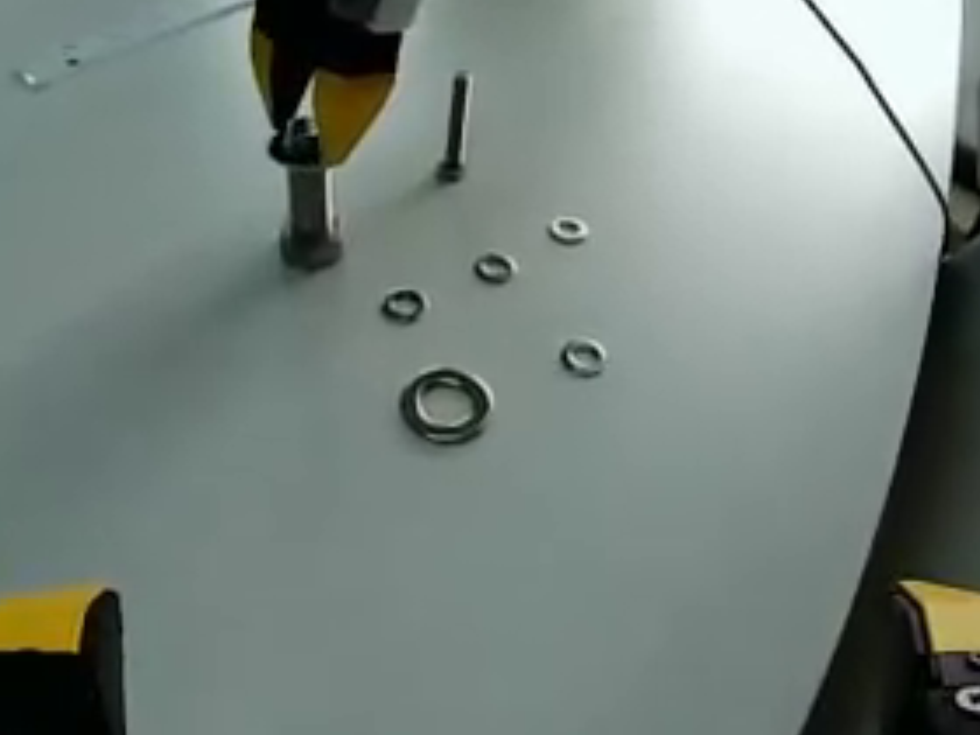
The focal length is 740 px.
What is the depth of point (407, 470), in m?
0.258
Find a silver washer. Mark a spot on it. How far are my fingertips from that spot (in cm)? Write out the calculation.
Where the fingertips would meet: pixel (504, 624), depth ≈ 11.6 cm
Silver washer: pixel (428, 383), depth ≈ 28.9 cm
Forward = object depth − fingertip depth = 28.9 − 11.6 = 17.3 cm
Right of the fingertips ≈ -2.5 cm
Down from the fingertips ≈ -1.7 cm
Total distance = √(forward² + right² + down²) = √(17.3² + (-2.5)² + (-1.7)²) = 17.6 cm
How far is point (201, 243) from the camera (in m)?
0.341
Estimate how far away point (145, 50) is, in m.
0.506
